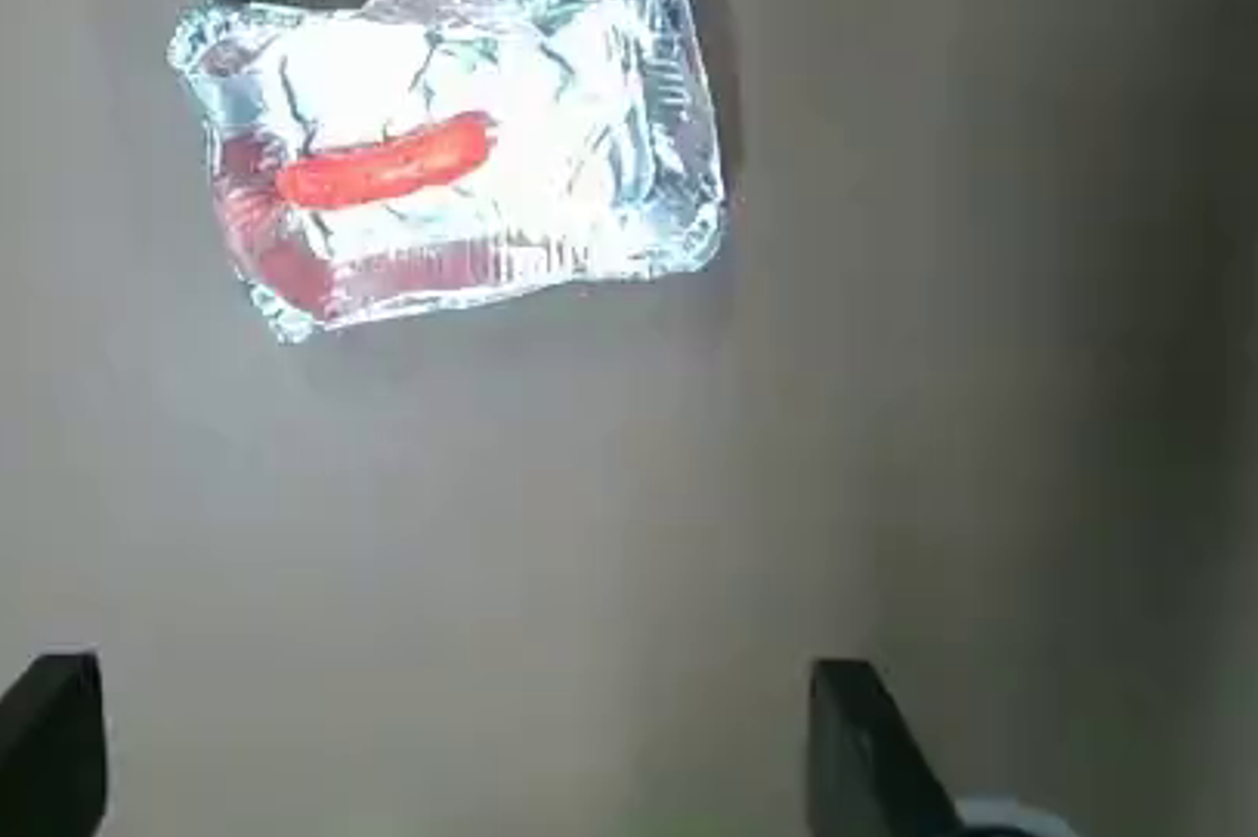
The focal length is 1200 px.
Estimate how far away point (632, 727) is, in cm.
65.3
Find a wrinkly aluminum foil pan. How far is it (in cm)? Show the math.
Pixel: (653, 128)
Edge pixels: (214, 191), (709, 79)
Span in pixels = sqrt((709 - 214)^2 + (191 - 79)^2) = 508 px
Physical span ≈ 22.7 cm
Depth = focal length * physical span / span in pixels = 1200 * 22.7 / 508 = 53.6 cm
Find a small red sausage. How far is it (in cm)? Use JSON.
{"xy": [384, 171], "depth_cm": 56.4}
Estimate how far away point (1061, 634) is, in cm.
63.2
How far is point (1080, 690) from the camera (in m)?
0.641
